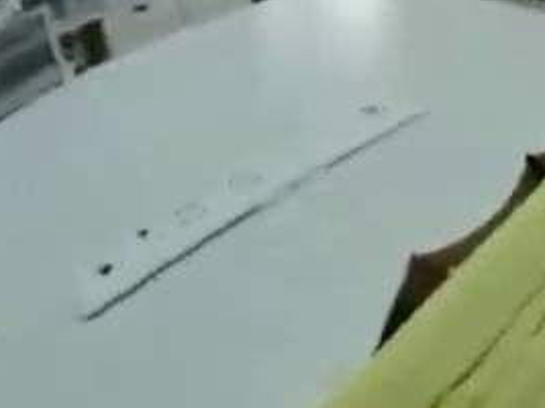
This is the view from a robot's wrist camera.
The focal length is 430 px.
### What's the distance to point (272,205) from the camera position?
A. 27 centimetres
B. 16 centimetres
A. 27 centimetres

### From the camera, how far is point (237,117)?
A. 20 centimetres
B. 39 centimetres
B. 39 centimetres

### How far from point (237,117) is point (272,205)?
A. 29 centimetres
B. 14 centimetres
B. 14 centimetres

### Does point (121,35) appear deeper in the image than point (364,223)?
A. Yes
B. No
A. Yes

### closest to cam between point (215,92) and point (219,237)?
A. point (215,92)
B. point (219,237)
B. point (219,237)

### depth from camera for point (52,68)
A. 1340 centimetres
B. 342 centimetres
C. 173 centimetres
D. 677 centimetres
C. 173 centimetres

